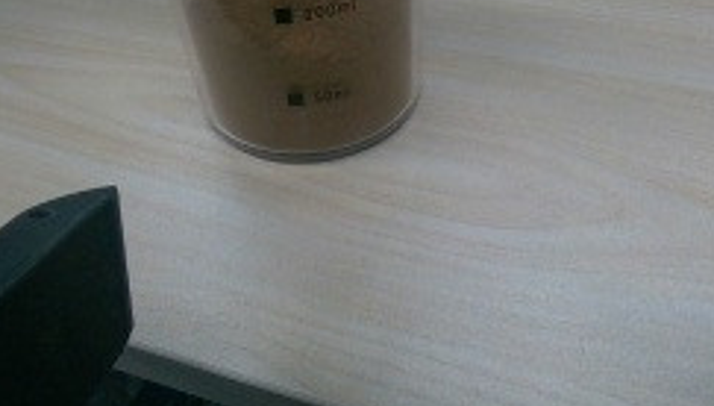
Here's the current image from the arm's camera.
> Tell me the distance between the camera and pixel (183, 98). Answer in m. Roughly is fine. Tell me briefly.
0.21 m.
> Pixel (644, 292) vs pixel (697, 89): is the first one nearer the camera? Answer yes or no.
Yes
> At what distance from the camera does pixel (404, 72) appear? Answer in m. Roughly is fine. Tell me briefly.
Looks like 0.18 m.
> Camera-to-pixel (233, 257) range? Answer in m. Roughly is fine. Tell me briefly.
Around 0.17 m.
> How far is pixel (606, 101) from me, looking through this camera? Answer in m. Roughly is fine. Tell me briefly.
Estimated at 0.20 m.
> Distance of pixel (183, 98) relative to pixel (644, 292)? Answer in m. Roughly is fine. Tell me briefly.
I get 0.15 m.
